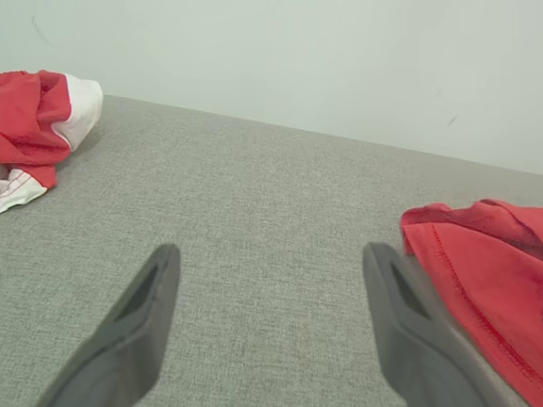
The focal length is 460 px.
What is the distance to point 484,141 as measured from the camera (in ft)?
2.23

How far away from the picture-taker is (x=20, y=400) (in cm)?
18.5

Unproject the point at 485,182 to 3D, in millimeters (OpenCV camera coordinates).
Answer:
(210, -20, 448)

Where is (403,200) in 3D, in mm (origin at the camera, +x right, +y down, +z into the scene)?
(106, -2, 368)

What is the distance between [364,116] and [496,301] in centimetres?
46.0

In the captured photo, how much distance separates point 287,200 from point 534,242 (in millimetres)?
166

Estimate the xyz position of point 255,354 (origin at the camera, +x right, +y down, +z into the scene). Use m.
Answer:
(-0.007, 0.075, 0.221)

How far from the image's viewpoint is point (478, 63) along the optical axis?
63.4cm

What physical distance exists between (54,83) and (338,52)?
1.301 feet

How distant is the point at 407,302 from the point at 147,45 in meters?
0.62

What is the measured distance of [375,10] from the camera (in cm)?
60.8

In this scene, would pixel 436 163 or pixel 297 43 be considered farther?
pixel 297 43

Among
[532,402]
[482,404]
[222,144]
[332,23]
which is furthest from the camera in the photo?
[332,23]

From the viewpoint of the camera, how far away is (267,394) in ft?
0.67

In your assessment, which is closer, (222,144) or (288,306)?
(288,306)

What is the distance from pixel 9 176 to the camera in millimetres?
293

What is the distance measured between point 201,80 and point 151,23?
9.6 centimetres

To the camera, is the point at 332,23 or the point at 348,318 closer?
the point at 348,318

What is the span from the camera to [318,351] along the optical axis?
0.23m

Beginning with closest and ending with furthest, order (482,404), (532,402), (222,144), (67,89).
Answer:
(482,404), (532,402), (67,89), (222,144)

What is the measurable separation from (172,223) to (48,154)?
105mm

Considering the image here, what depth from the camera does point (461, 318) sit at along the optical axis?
246mm

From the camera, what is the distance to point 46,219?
0.28 meters
